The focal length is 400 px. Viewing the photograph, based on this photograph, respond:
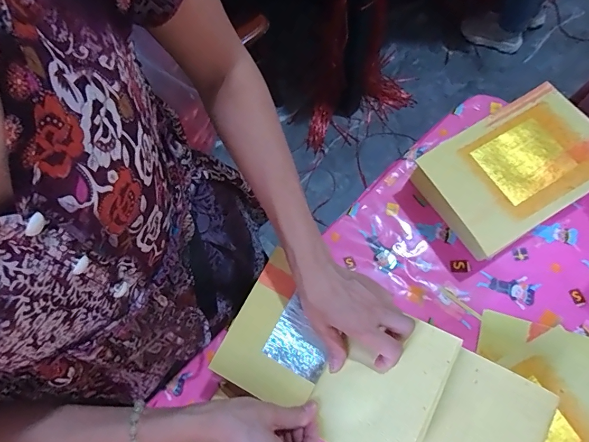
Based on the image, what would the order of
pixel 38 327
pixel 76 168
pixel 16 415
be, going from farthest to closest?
pixel 16 415 > pixel 38 327 > pixel 76 168

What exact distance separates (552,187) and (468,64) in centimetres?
125.8

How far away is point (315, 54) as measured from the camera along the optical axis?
4.285 feet

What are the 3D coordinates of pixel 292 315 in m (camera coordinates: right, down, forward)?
(-0.003, 0.111, 0.464)

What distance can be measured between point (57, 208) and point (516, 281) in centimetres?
57.1

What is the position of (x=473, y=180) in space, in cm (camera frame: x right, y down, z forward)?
(23.8, -5.4, 53.2)

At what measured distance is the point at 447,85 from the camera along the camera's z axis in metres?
1.543

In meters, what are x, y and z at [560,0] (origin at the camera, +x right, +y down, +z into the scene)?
(1.100, -0.914, 1.656)

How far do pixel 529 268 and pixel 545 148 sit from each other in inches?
6.62

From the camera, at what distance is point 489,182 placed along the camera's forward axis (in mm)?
532

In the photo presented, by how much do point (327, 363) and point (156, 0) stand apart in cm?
38.4

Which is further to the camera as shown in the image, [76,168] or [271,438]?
[271,438]

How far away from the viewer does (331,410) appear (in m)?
0.429

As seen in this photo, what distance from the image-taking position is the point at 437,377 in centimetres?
41.4

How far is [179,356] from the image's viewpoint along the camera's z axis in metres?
0.517

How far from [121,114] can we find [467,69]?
5.458 feet

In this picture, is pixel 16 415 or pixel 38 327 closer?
pixel 38 327

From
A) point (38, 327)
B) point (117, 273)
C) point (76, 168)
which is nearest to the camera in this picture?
point (76, 168)

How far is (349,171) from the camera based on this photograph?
4.794 ft

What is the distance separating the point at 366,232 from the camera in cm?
60.4

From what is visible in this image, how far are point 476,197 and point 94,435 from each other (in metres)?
0.499

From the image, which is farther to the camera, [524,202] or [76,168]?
[524,202]

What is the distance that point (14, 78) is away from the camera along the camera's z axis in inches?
6.75
